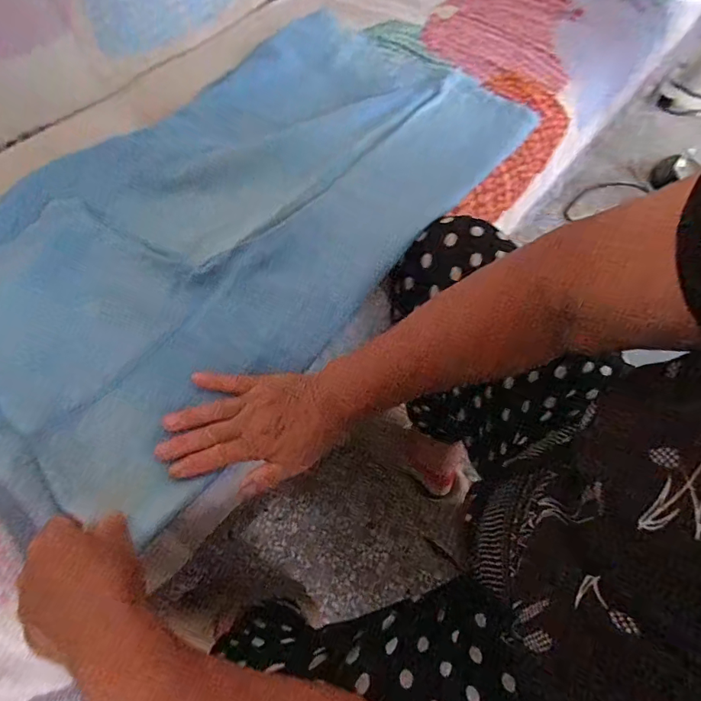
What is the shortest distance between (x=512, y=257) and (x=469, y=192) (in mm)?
299

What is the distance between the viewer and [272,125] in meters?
0.608

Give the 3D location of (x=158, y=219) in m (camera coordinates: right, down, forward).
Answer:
(-0.222, -0.147, 0.486)

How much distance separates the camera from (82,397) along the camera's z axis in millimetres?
361

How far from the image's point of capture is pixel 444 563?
2.461 feet

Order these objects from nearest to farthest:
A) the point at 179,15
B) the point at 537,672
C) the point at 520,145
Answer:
the point at 537,672
the point at 520,145
the point at 179,15

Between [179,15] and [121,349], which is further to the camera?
[179,15]

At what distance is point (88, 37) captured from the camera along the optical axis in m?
0.652

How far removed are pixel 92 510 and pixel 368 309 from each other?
34.8 centimetres

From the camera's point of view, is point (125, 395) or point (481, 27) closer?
point (125, 395)

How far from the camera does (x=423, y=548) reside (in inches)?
29.90

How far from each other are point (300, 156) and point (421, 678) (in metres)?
0.570

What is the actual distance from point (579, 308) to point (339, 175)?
35.8cm

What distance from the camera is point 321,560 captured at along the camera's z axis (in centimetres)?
72.8

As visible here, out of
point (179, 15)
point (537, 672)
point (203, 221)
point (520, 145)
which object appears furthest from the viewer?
point (179, 15)

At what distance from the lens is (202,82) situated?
78.7 centimetres

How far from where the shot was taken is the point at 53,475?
0.316 meters

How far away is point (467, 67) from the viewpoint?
0.713 meters

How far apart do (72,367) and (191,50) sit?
0.658 metres

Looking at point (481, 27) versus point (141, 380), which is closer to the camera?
point (141, 380)

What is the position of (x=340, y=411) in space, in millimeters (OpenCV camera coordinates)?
(-11, 55, 374)

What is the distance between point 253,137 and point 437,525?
0.686 m

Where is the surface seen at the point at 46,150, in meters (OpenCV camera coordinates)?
(-0.447, -0.291, 0.611)
